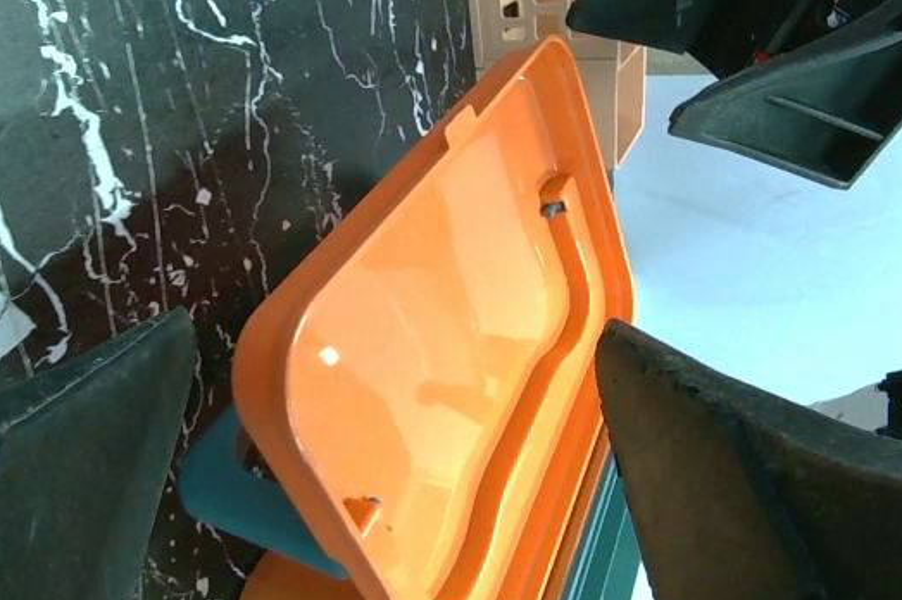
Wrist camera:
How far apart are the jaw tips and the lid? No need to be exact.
approximately 8 centimetres
